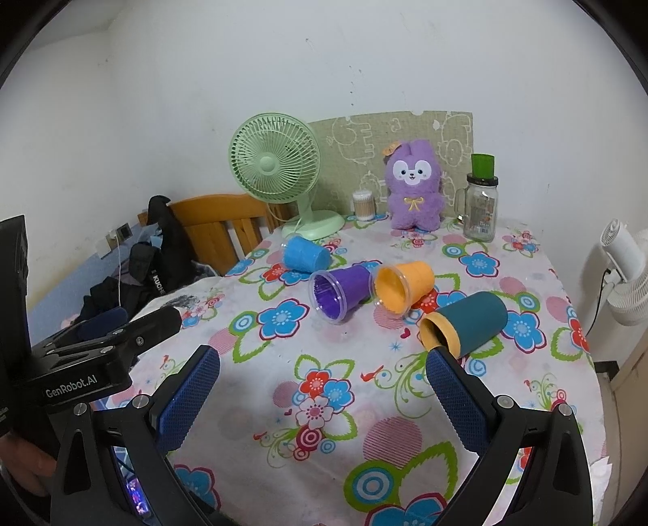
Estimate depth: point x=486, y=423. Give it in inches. 2.3 in
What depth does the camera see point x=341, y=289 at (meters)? 0.325 m
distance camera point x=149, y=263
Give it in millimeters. 830 mm
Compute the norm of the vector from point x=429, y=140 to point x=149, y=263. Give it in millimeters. 1050 mm
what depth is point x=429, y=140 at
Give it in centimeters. 50.9 cm
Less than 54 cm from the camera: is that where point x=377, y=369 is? yes
